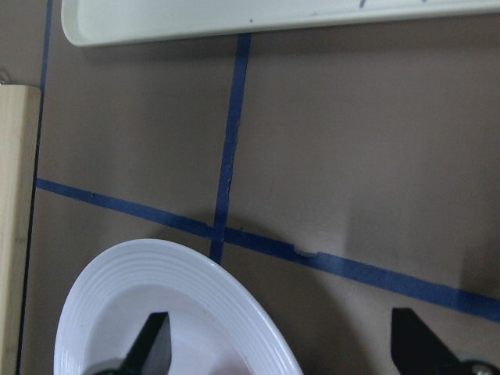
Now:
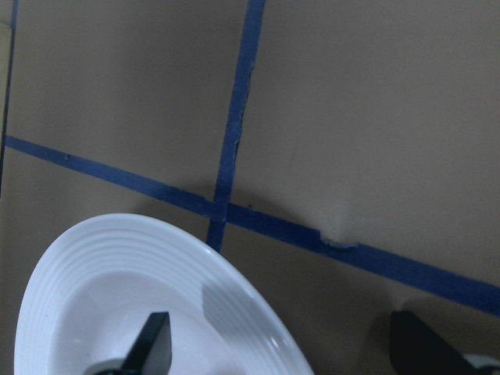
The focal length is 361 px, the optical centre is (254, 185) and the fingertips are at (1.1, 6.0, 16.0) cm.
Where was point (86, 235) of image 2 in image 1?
[114, 258]
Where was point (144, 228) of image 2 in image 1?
[161, 249]
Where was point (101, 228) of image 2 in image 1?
[125, 251]
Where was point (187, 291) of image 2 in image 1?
[197, 295]
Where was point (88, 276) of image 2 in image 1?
[117, 291]
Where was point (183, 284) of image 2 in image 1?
[193, 290]
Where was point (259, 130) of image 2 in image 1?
[246, 171]
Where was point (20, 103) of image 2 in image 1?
[49, 151]
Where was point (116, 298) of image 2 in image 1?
[140, 308]
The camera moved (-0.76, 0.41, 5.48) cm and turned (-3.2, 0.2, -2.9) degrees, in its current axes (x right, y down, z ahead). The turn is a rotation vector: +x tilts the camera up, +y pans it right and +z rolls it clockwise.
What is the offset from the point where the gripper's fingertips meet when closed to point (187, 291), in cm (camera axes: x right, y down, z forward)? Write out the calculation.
In image 1: (197, 295)
Lens distortion: small
Without the rotation = (197, 295) rotated by (3.2, -0.2, 2.9) degrees = (192, 270)
Shift in y = 270 - 291 = -21 px
Pixels from centre = 270 - 185 = 85 px
Depth = (focal length * move down - pixels from centre * move ahead) / shift = (361 * 0.41 - 85 * 5.48) / (-21) = (148.01 - 465.8) / (-21) = -317.79 / (-21) = 15.1 cm
Right of the camera = (x - centre x) * depth / focal length = (187 - 254) * 15.1 / 361 = -2.8 cm
Down from the camera = (y - centre y) * depth / focal length = (291 - 185) * 15.1 / 361 = 4.4 cm
Offset = (right, down, depth) - fingertips = (-2.8, 4.4, 15.1) - (1.1, 6.0, 16.0) = (-3.9, -1.6, -0.9) cm
If I closed now, would that point be between the fingertips? maybe
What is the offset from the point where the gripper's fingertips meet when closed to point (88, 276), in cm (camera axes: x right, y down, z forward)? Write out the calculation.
In image 1: (117, 291)
Lens distortion: small
Without the rotation = (117, 291) rotated by (3.2, -0.2, 2.9) degrees = (113, 263)
Shift in x = 113 - 88 = 25 px
Pixels from centre = 113 - 254 = -141 px
Depth = (focal length * move right - pixels from centre * move ahead) / shift = (361 * (-0.76) - (-141) * 5.48) / 25 = (-274.36 - (-772.68)) / 25 = 498.32 / 25 = 19.9 cm
Right of the camera = (x - centre x) * depth / focal length = (88 - 254) * 19.9 / 361 = -9.2 cm
Down from the camera = (y - centre y) * depth / focal length = (276 - 185) * 19.9 / 361 = 5.0 cm
Offset = (right, down, depth) - fingertips = (-9.2, 5.0, 19.9) - (1.1, 6.0, 16.0) = (-10.3, -1.0, 3.9) cm
If I closed now, would that point be between the fingertips? no
